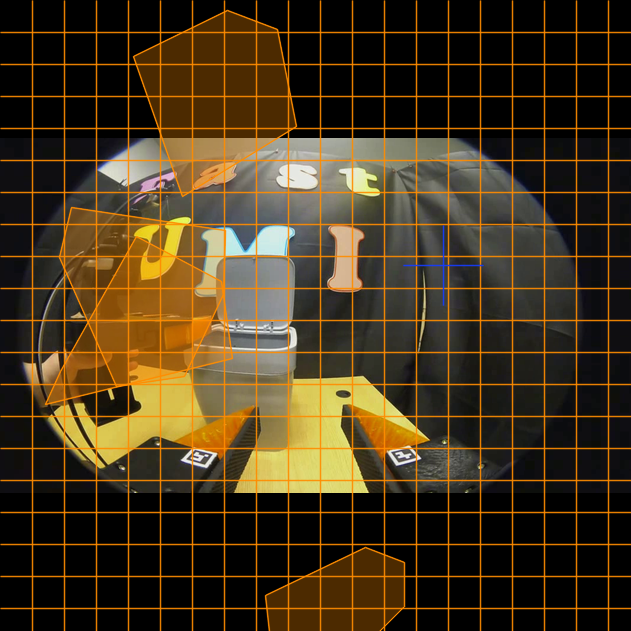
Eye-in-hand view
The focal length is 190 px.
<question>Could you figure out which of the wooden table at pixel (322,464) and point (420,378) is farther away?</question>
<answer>Point (420,378)</answer>
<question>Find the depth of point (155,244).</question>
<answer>Around 51.9 centimeters</answer>
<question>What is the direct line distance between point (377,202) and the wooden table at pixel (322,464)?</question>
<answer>Around 110.4 centimeters</answer>
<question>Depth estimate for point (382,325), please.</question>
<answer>Around 79.4 centimeters</answer>
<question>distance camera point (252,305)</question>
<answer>Around 44.1 centimeters</answer>
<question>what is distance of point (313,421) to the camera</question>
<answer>Around 43.3 centimeters</answer>
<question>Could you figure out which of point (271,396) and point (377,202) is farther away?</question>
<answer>Point (377,202)</answer>
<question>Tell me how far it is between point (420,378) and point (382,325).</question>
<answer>Around 34.0 centimeters</answer>
